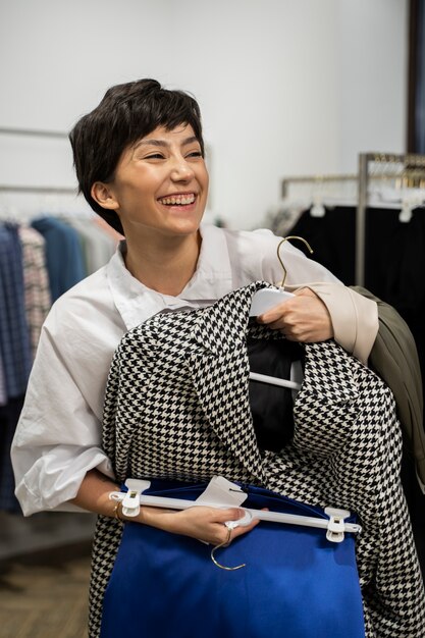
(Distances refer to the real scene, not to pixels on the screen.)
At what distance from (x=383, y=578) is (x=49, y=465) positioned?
61 cm

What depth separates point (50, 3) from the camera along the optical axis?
3.74 metres

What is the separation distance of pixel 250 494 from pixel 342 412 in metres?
0.21

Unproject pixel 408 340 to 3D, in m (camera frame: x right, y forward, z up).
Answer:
(0.33, 1.24, -0.04)

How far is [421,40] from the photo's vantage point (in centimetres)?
371

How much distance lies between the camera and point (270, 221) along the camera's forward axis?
3373mm

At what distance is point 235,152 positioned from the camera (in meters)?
4.12

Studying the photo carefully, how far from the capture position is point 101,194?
1.35m

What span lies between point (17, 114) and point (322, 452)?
3052 mm

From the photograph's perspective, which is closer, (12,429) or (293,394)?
(293,394)

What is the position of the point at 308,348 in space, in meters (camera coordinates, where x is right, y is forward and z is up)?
(0.15, 1.17, -0.05)

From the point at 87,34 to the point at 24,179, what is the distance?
2.83 feet

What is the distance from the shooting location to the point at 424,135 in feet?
12.3

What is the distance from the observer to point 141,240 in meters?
1.35

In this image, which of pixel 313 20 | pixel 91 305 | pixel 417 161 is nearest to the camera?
pixel 91 305

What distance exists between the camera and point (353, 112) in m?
3.58

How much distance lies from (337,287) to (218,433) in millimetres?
316

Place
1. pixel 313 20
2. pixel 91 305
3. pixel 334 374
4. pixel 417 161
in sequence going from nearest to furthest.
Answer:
pixel 334 374, pixel 91 305, pixel 417 161, pixel 313 20

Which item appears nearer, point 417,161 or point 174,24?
point 417,161

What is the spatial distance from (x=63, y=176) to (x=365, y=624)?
3105mm

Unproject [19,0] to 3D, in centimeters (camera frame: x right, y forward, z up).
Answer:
(-96, 365, 158)

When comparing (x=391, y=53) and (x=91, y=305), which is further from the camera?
(x=391, y=53)

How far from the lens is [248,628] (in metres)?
1.12
